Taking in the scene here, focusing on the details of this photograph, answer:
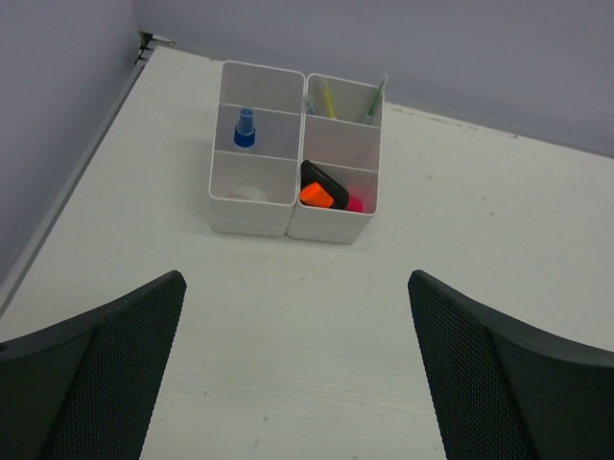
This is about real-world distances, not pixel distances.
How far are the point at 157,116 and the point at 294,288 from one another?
0.32m

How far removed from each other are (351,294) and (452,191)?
256 mm

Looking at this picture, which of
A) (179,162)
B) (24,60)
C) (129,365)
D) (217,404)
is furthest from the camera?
(179,162)

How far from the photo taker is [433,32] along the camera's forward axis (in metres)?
0.59

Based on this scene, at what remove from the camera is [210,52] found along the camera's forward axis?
648 millimetres

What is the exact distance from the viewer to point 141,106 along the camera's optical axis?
534 mm

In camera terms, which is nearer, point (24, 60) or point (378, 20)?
point (24, 60)

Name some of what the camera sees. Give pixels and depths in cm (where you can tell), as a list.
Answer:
- clear tape ring (248,193)
- blue-capped tube (246,127): 39.1 cm

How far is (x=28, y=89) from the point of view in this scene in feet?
1.29

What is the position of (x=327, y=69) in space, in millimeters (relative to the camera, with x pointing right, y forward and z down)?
(26, 662, -291)

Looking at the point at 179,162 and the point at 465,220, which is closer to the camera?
the point at 179,162

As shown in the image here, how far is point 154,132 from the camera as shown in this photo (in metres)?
0.51

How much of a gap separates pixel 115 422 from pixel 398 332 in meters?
0.38

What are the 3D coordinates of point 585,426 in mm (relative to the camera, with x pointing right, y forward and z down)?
(43, 58, 30)

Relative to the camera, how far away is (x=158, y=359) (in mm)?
116

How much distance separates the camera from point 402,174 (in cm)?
57.4

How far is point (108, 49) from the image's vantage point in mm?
543

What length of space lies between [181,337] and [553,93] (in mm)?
725
